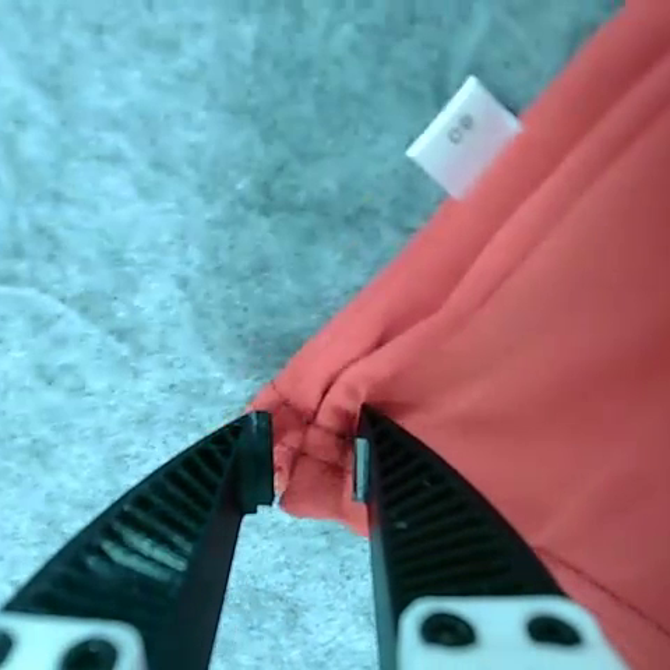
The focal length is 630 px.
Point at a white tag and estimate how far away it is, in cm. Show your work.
Location: (462, 134)
Edges: (437, 114), (491, 161)
Span in pixels = √((491 − 437)² + (161 − 114)²) = 72 px
True span ≈ 1.3 cm
Distance = focal length × true span ÷ span in pixels = 630 × 1.3 ÷ 72 = 11.4 cm
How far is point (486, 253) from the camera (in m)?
0.11
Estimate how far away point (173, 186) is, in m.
0.11
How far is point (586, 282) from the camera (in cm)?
11.5
